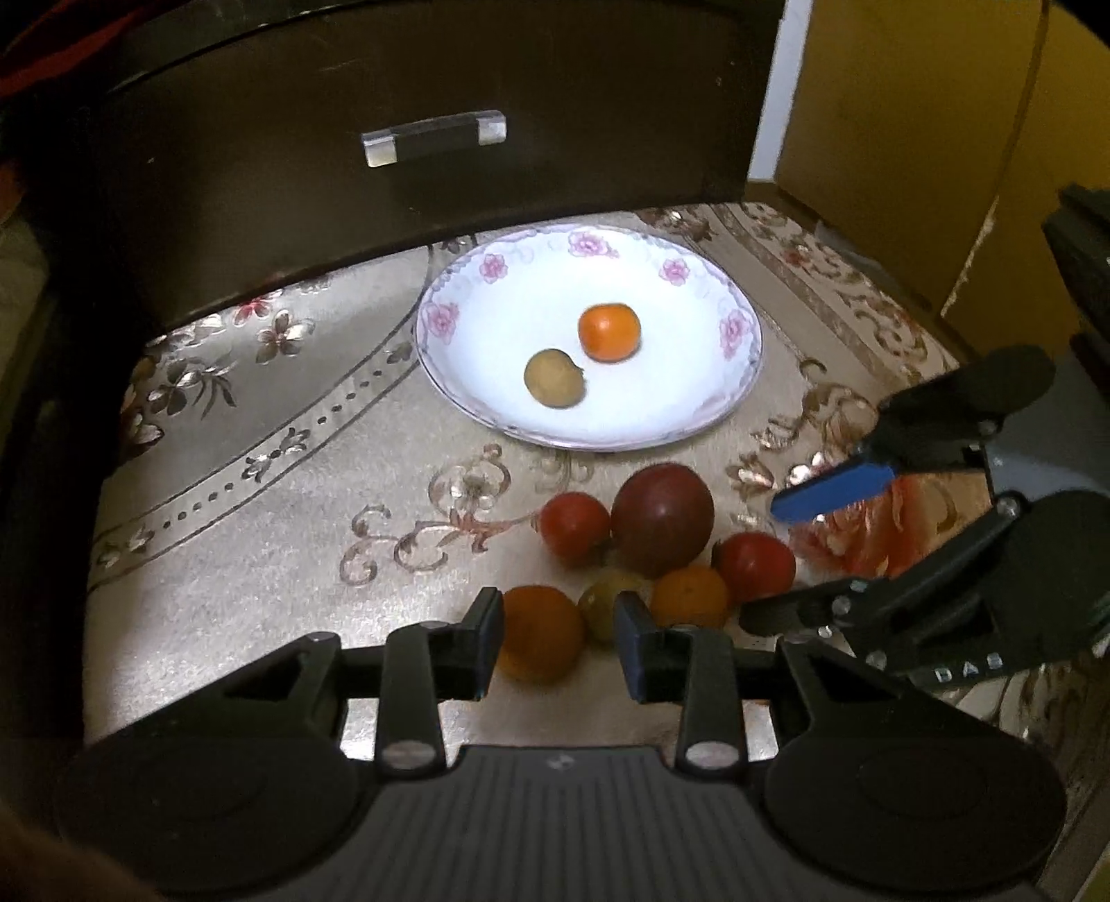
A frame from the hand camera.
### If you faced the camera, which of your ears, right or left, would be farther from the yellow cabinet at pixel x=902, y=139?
right

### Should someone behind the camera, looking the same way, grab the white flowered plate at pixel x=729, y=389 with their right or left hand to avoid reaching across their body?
right

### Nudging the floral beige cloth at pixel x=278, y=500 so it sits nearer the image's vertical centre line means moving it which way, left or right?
right

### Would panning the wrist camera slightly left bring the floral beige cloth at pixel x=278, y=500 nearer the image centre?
yes

